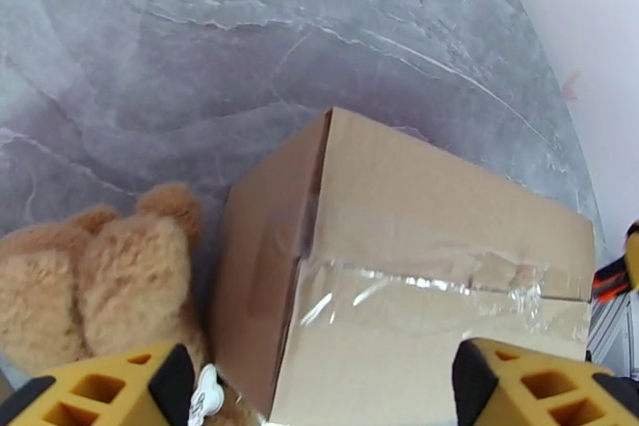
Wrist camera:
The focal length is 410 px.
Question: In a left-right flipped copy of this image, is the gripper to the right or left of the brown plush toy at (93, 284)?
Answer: left

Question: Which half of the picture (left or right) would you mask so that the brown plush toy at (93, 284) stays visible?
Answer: right

